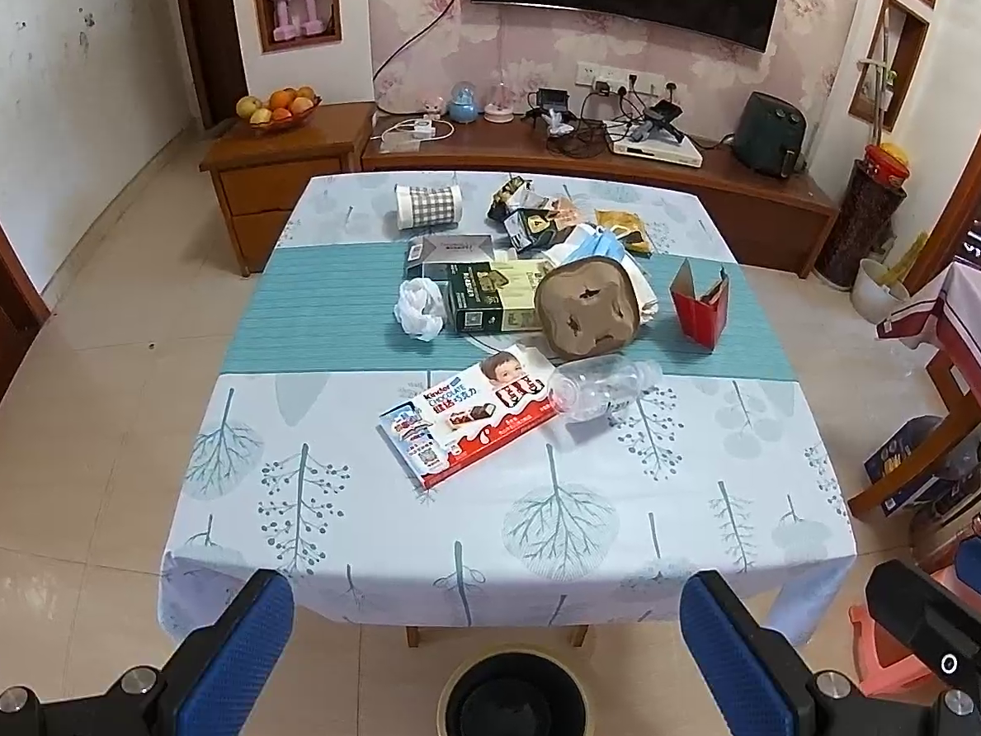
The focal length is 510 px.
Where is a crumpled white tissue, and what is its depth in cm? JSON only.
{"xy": [419, 307], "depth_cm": 49.1}
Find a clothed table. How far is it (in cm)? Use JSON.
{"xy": [566, 540], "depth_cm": 40.8}
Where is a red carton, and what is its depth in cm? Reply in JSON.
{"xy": [702, 304], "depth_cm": 48.1}
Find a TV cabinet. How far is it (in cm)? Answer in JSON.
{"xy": [593, 167], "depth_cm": 141.3}
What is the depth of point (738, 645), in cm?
8.3
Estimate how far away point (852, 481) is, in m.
1.21
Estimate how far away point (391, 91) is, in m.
1.51
